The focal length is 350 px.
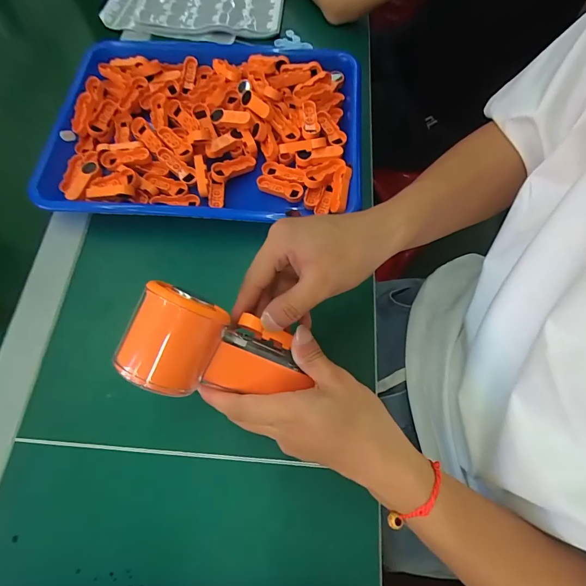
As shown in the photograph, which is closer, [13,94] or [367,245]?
[367,245]

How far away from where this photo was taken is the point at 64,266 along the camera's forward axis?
34.2cm

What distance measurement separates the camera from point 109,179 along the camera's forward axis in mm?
354

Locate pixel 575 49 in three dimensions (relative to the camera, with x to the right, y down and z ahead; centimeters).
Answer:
(19.6, -16.8, 24.3)

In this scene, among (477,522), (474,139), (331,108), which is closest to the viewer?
(477,522)

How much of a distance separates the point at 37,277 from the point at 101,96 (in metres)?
0.221

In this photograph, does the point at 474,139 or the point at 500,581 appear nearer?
the point at 500,581

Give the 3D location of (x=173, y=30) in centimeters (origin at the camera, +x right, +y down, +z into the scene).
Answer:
(-15.6, -34.3, 45.9)

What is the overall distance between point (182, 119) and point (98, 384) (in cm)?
29.3

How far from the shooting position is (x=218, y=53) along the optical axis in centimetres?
42.7

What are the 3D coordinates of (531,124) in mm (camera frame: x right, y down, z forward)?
(183, -129, 269)

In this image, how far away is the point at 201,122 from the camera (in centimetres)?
38.1

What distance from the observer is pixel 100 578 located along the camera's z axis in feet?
0.825

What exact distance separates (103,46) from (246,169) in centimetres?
22.6

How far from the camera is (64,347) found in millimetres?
324

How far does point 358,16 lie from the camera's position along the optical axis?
47.5 centimetres

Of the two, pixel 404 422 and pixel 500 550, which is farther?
pixel 404 422

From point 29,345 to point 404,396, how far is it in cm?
36.6

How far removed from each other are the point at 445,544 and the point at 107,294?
347 millimetres

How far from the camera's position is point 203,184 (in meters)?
0.366

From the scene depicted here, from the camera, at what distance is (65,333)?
0.329 m

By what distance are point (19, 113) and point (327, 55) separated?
76.2cm

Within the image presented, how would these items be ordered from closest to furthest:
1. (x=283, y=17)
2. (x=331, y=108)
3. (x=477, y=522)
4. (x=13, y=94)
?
(x=477, y=522) < (x=331, y=108) < (x=283, y=17) < (x=13, y=94)
